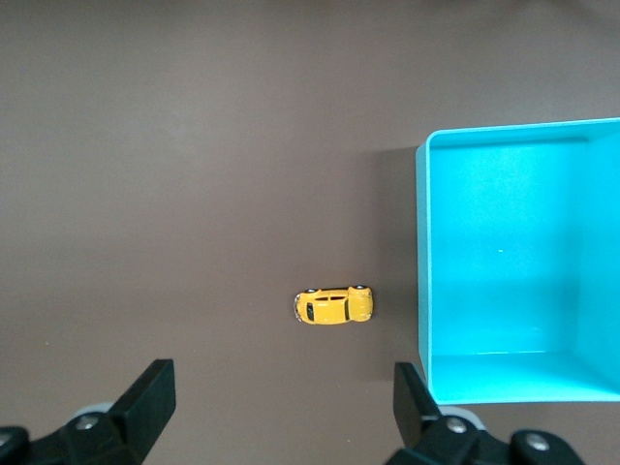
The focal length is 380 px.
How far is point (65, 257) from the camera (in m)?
0.553
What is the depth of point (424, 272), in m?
0.457
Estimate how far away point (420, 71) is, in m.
0.481
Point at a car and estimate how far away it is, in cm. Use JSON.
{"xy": [334, 306], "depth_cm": 50.2}
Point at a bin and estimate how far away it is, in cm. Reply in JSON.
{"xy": [423, 253], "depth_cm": 45.1}
